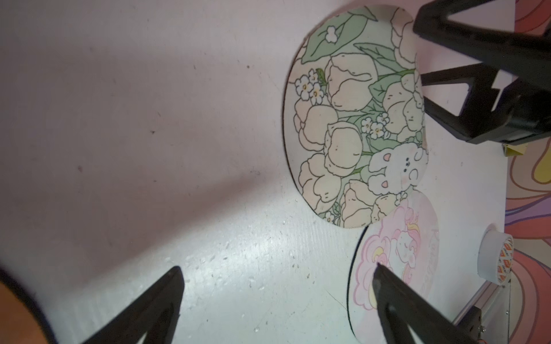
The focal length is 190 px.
From the hand camera's perspective, the floral coaster located at (354, 106) is offset from the gripper centerline by 58 millimetres up.
Aligning the TCP with the floral coaster located at (354, 106) requires a shift to the right.
The floral coaster located at (354, 106) sits 170 millimetres from the camera.
